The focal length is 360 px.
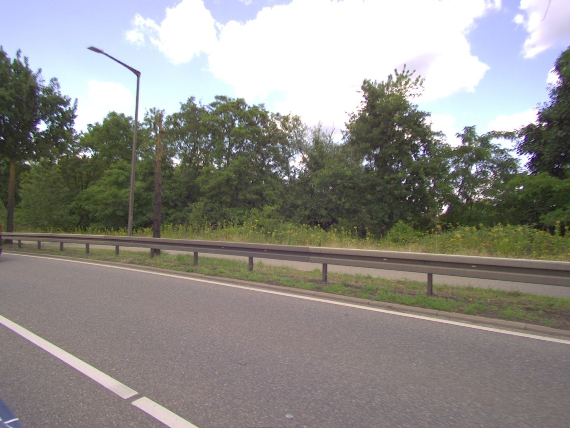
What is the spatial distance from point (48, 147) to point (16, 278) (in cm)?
1291

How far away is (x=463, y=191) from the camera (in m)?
19.4

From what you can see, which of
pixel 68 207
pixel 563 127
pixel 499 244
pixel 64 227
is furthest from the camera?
pixel 68 207

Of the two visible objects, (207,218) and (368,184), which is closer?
(368,184)

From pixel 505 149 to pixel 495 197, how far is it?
8.96ft

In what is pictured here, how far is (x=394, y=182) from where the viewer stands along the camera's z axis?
1953cm

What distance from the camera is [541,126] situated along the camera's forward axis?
64.1 feet

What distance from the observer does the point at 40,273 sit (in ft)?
29.9

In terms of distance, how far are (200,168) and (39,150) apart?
543 inches

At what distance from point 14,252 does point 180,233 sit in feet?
26.7

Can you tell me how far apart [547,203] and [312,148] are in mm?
16593

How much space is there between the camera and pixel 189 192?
31.0 meters

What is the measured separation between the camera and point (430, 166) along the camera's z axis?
746 inches

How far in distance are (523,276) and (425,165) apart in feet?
49.9

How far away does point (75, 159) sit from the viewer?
3590cm

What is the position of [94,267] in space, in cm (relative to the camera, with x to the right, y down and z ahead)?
(-566, 154, 1025)

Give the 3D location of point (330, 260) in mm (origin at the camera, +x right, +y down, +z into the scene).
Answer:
(841, 849, 6677)

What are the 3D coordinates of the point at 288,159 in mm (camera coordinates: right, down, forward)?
(202, -4368, 29319)

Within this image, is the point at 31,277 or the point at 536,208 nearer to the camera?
the point at 31,277

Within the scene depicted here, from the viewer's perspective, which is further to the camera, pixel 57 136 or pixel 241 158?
pixel 241 158

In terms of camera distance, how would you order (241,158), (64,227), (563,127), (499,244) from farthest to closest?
(64,227), (241,158), (563,127), (499,244)

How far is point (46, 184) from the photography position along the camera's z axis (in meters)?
30.3

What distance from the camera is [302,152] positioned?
3303 centimetres
